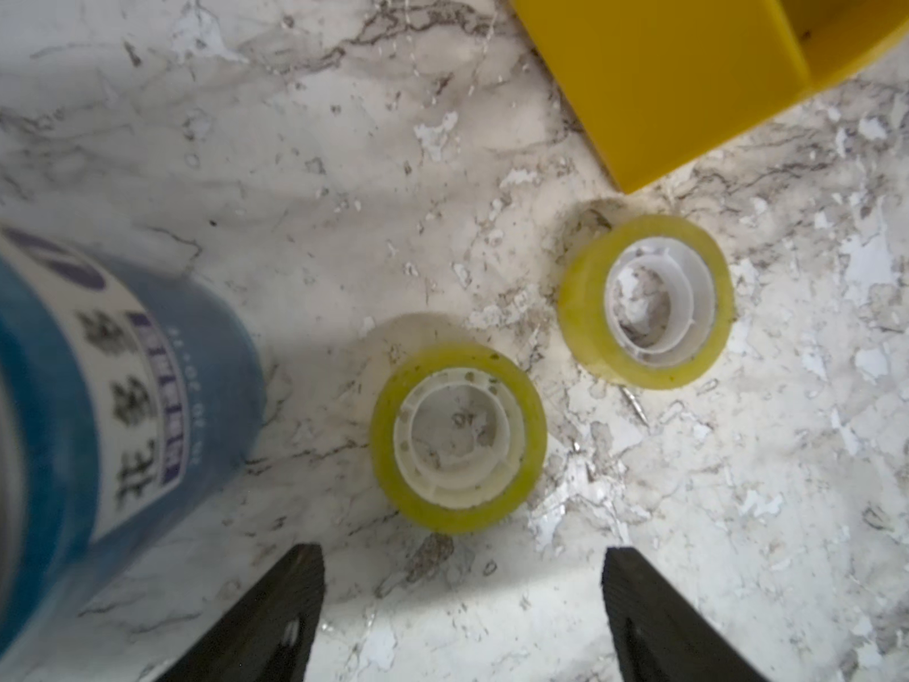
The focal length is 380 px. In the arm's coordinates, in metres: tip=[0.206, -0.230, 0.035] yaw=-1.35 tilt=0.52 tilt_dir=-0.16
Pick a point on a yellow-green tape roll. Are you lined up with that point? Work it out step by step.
Yellow-green tape roll: at (458, 493)
Where the gripper would land: (456, 548)
Gap right in the picture: about 0.002 m
Gap up in the picture: about 0.012 m
Picture right, in the arm's axes = (cos(yaw), sin(yaw)) = (cos(-1.35), sin(-1.35)) = (0.219, -0.976)
Picture up, in the arm's axes = (-sin(yaw), cos(yaw)) = (0.976, 0.219)
Move = gap right * picture right + gap up * picture up = 0.002 * (0.219, -0.976) + 0.012 * (0.976, 0.219) = (0.012, 0.001) m
New position = tip + move = (0.206, -0.230) + (0.012, 0.001) = (0.218, -0.229) m
Length of the move = sqrt(0.012^2 + 0.001^2) = 0.012 m
Lined up (within 0.02 m)? 0.012 < 0.02, so yes
